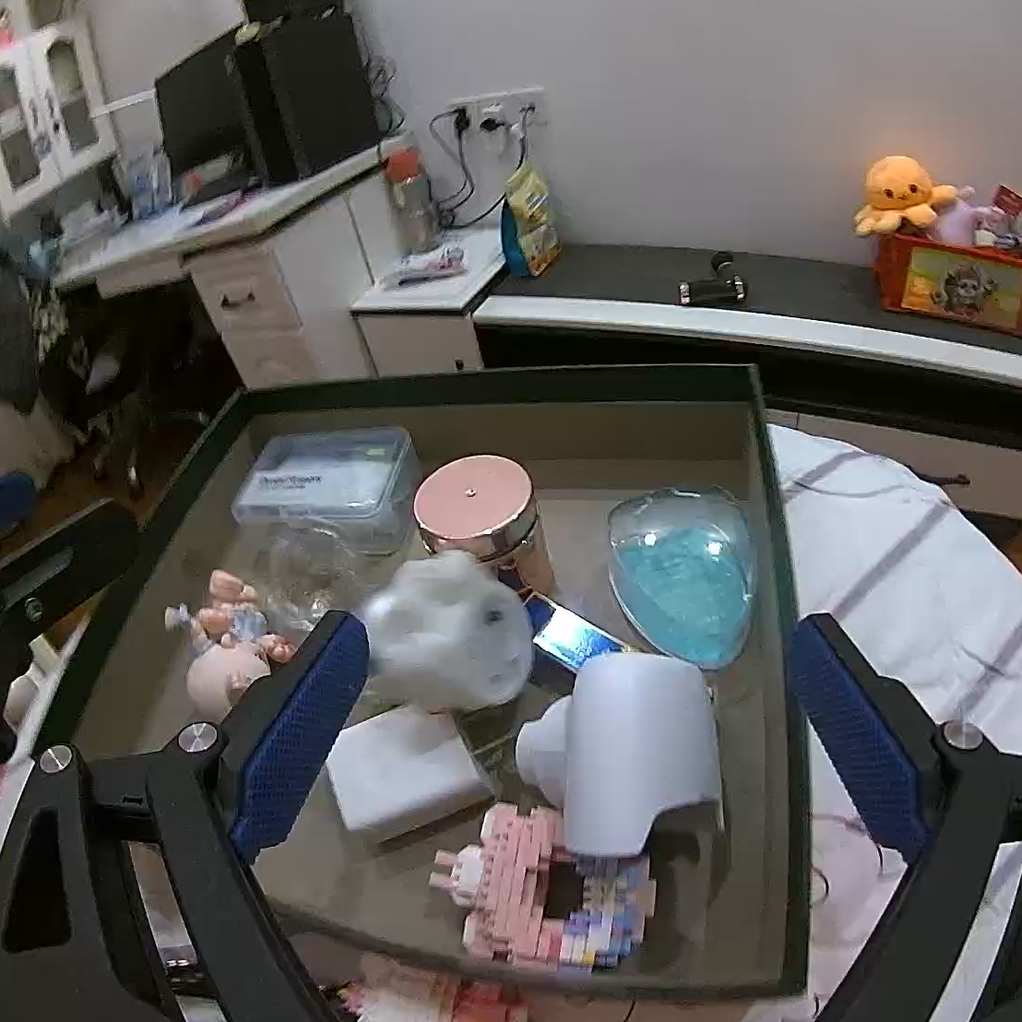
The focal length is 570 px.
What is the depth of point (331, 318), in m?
1.109
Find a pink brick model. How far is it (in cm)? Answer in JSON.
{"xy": [549, 885], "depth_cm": 13.8}
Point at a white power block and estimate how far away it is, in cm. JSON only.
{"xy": [406, 770], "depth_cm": 15.9}
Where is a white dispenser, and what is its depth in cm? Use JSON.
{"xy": [641, 756], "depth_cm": 12.9}
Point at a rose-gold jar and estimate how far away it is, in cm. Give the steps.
Location: (480, 521)
Endpoints: (426, 545), (539, 518)
Span in the image = √((539 - 426)² + (545 - 518)²) = 116 px
Actual span ≈ 4.1 cm
Distance from the camera = focal length × actual span / span in the image = 570 × 4.1 / 116 = 20.1 cm
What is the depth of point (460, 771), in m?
0.158
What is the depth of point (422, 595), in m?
0.165
